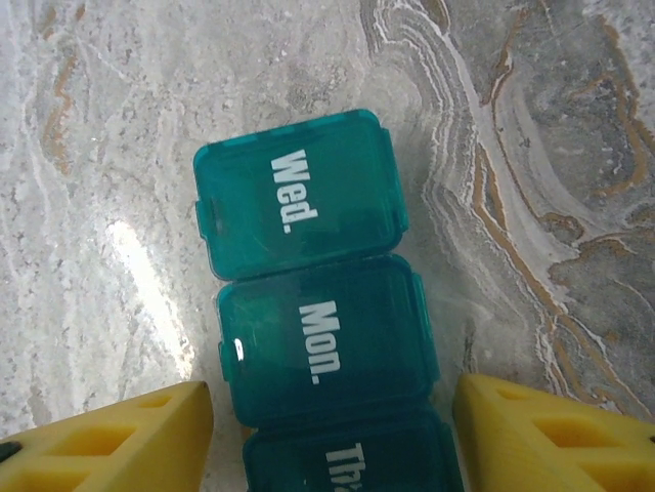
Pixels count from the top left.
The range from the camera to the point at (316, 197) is 7.8 centimeters.
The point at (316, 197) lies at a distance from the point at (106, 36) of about 8.3 centimeters.
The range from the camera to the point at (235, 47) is 10.6 centimeters.
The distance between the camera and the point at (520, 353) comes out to 9.5 centimeters.
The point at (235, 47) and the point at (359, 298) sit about 7.6 centimeters from each other.
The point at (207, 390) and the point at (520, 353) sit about 7.4 centimeters from each other.
